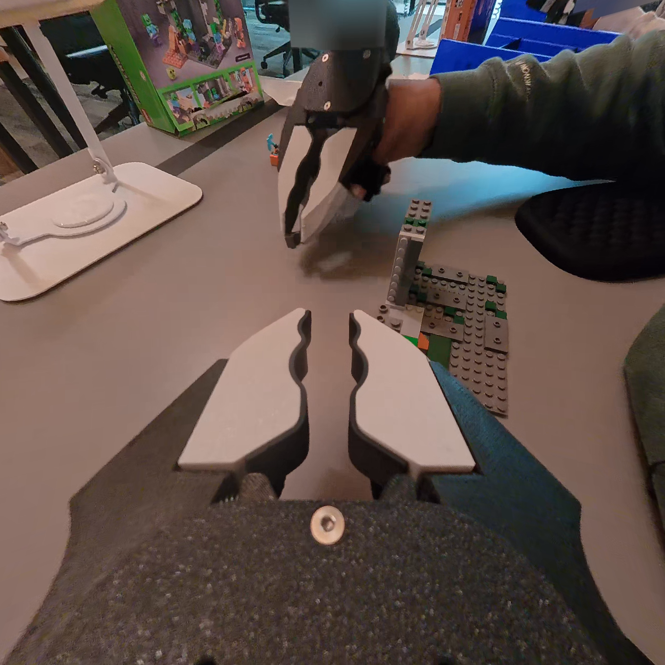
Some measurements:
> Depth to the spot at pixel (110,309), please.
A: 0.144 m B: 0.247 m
B
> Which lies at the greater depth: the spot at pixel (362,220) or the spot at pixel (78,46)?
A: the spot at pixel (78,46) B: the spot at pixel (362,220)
A
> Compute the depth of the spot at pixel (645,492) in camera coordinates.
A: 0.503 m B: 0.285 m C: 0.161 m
C
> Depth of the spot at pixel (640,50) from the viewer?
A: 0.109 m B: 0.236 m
B
